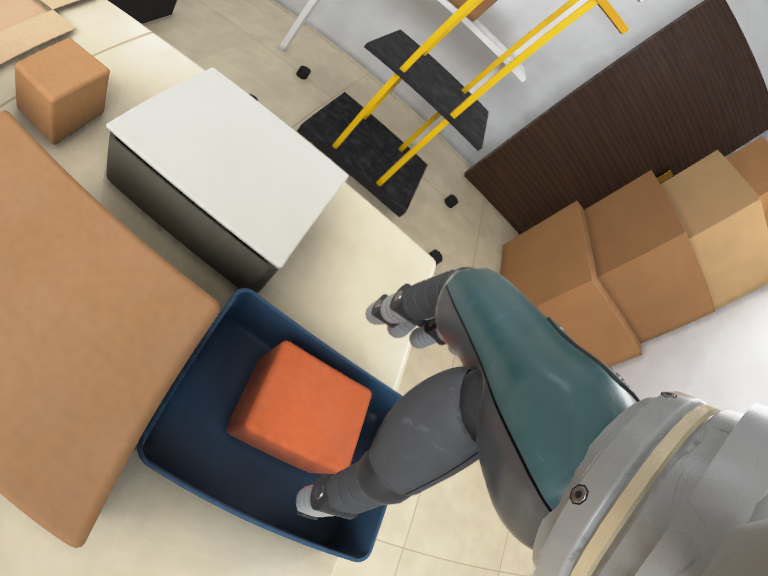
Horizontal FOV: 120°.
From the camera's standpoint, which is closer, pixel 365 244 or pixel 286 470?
pixel 286 470

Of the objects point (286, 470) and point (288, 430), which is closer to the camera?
point (288, 430)

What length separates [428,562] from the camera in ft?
3.54

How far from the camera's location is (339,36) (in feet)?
7.00

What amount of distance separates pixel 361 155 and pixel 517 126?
131.0cm

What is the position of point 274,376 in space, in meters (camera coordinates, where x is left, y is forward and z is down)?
(0.062, 0.196, 0.050)

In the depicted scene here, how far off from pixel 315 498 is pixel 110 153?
25.0cm

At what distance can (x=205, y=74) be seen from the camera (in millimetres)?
244

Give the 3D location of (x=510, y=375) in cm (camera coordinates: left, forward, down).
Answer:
(-3.1, 8.4, 2.1)

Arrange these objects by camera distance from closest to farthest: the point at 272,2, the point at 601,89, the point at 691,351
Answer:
1. the point at 691,351
2. the point at 601,89
3. the point at 272,2

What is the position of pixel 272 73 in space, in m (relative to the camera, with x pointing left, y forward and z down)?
(0.586, 1.640, -1.127)

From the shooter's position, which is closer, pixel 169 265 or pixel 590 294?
pixel 169 265

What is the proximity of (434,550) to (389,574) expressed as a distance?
0.22 meters

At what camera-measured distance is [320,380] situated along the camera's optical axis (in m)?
0.21

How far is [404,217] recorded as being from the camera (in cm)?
179.6

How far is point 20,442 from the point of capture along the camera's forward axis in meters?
0.08

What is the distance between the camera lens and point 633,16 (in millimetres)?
1423

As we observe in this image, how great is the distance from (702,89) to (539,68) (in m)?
1.08

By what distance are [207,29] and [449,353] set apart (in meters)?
2.10

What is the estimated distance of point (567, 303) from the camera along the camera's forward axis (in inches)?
64.33

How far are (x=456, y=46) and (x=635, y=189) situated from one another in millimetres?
1414

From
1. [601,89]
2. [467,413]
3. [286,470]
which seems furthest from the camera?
[601,89]

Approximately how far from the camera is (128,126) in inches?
7.31
